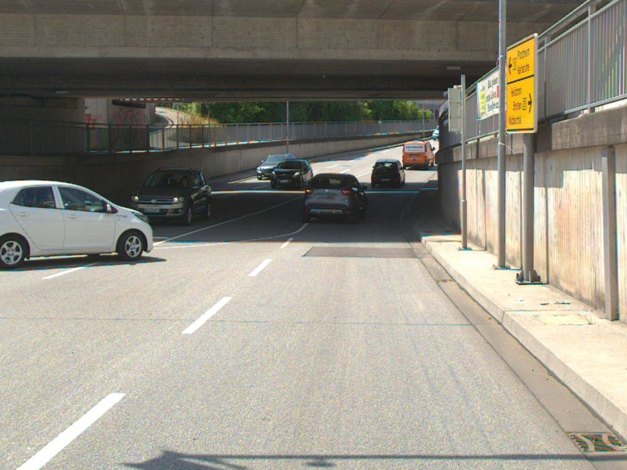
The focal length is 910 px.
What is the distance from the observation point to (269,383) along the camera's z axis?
738 centimetres

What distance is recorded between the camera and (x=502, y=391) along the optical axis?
7141mm

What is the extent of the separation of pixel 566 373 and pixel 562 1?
20174mm

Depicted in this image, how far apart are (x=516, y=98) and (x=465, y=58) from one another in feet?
50.5

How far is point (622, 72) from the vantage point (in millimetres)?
9465

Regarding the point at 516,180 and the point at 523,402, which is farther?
the point at 516,180

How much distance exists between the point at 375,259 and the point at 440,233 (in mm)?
5374

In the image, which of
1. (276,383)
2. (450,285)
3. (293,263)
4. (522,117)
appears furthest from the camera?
(293,263)

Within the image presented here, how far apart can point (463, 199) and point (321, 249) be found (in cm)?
436

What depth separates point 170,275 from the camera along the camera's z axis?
15.8m

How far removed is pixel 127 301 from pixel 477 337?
5029 millimetres

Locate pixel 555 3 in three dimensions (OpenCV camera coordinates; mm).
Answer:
(6980, -6355, 25748)

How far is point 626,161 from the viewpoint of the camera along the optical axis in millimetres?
9068

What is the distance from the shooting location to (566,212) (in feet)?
39.0

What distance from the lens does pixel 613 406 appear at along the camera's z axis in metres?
6.37

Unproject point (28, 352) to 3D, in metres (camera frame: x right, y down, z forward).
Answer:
(-2.63, 1.03, 8.69)

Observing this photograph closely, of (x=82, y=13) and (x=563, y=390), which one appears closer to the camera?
(x=563, y=390)

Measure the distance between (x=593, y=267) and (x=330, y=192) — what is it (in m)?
18.8

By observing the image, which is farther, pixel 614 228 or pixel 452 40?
pixel 452 40

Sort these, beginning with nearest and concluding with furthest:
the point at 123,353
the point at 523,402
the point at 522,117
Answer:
the point at 523,402
the point at 123,353
the point at 522,117

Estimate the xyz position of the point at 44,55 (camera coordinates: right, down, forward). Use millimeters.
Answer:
(-7713, -4942, 26651)

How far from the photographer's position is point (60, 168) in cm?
3639

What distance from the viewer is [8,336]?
378 inches
